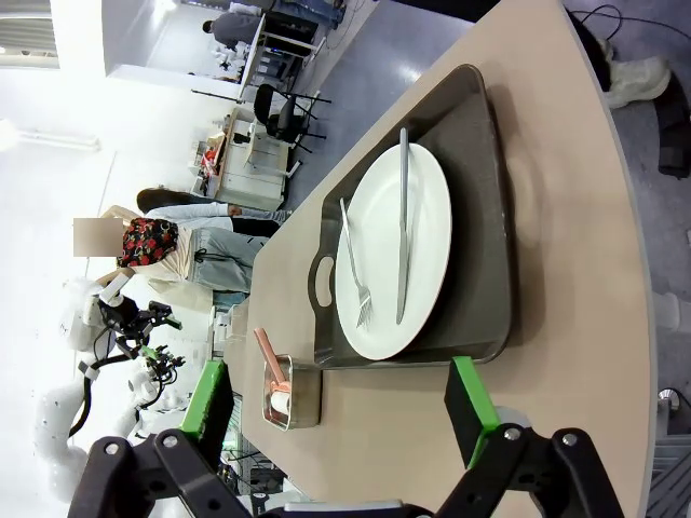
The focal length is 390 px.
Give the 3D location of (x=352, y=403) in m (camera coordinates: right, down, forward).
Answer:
(0.008, 0.189, 0.517)

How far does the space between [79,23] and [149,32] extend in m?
1.313

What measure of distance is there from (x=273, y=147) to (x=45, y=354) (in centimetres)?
413.3

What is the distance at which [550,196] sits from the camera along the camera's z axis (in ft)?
0.905

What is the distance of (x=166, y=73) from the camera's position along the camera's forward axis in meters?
4.183

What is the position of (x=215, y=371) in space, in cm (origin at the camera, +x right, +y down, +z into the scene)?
(-4.6, 3.7, 12.9)

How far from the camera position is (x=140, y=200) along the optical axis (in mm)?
3787

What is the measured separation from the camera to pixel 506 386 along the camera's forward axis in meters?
0.286

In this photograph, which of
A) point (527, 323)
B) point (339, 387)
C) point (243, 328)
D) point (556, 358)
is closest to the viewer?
point (556, 358)

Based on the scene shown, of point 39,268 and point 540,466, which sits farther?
point 39,268

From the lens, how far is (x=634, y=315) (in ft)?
0.647

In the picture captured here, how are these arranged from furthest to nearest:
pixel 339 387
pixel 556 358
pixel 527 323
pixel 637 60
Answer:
pixel 637 60, pixel 339 387, pixel 527 323, pixel 556 358

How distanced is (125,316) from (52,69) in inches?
193.98

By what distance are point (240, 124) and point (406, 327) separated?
15.448ft

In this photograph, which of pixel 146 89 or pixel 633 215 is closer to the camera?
pixel 633 215

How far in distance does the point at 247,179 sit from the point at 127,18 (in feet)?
8.504

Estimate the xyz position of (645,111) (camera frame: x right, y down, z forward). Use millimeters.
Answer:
(925, -479, 891)

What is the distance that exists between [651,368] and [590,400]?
0.050m

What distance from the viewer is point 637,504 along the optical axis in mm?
156

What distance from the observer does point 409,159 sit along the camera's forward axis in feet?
1.438

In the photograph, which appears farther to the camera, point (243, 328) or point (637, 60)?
point (243, 328)

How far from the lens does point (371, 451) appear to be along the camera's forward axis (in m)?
0.448

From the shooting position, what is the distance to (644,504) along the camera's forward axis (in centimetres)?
15.4
